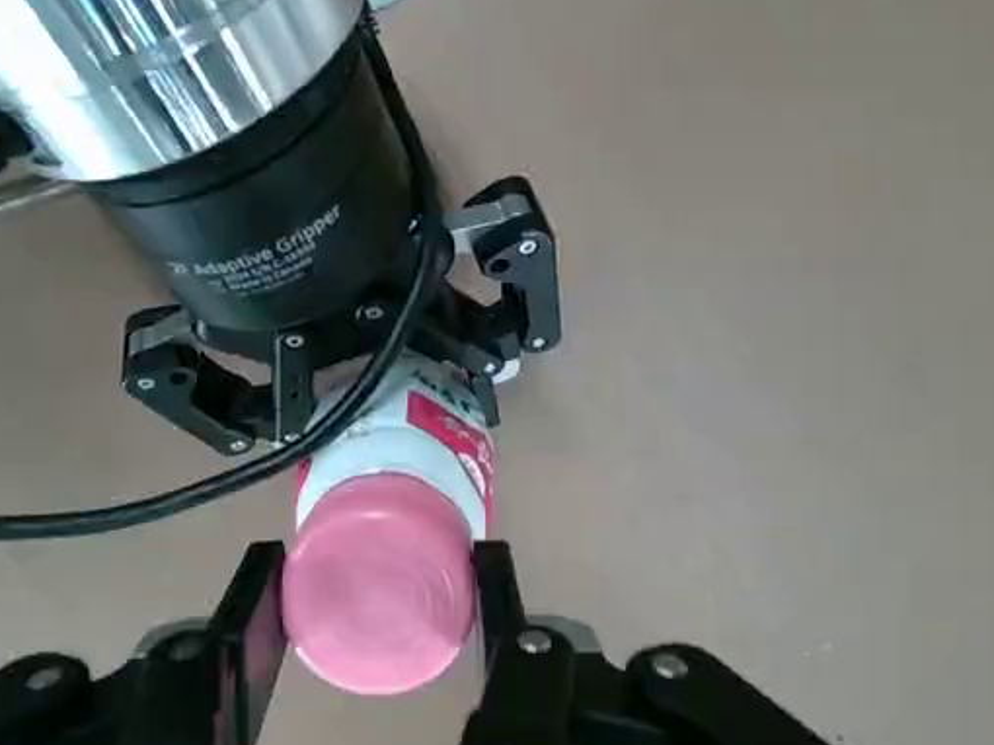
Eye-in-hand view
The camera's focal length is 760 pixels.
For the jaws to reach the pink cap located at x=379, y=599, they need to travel 0 mm left, 1 mm down and 9 mm back.
